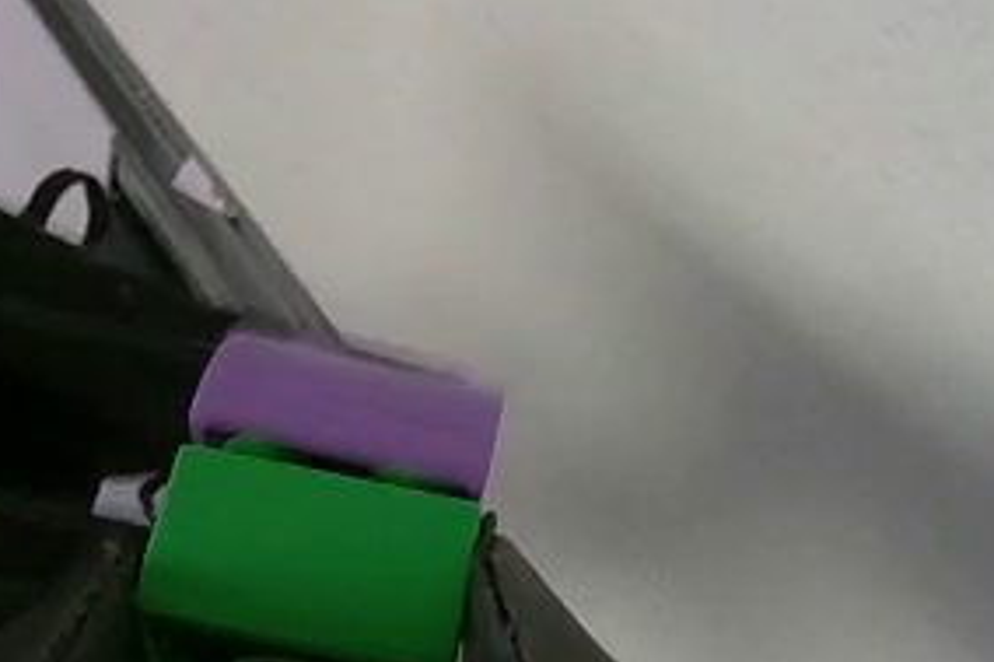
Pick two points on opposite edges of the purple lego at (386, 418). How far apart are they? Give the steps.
Physical span ≈ 3.3 cm
Opposite edges: (201, 381), (492, 440)
Span in pixels = √((492 − 201)² + (440 − 381)²) = 297 px
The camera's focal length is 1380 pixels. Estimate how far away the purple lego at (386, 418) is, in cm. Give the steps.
Distance = focal length × physical span / span in pixels = 1380 × 3.3 / 297 = 15.3 cm
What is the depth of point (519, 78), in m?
0.366
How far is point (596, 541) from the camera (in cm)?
37.1
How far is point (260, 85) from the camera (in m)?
0.496
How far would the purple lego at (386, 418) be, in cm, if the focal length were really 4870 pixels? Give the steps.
Distance = focal length × physical span / span in pixels = 4870 × 3.3 / 297 = 54.1 cm
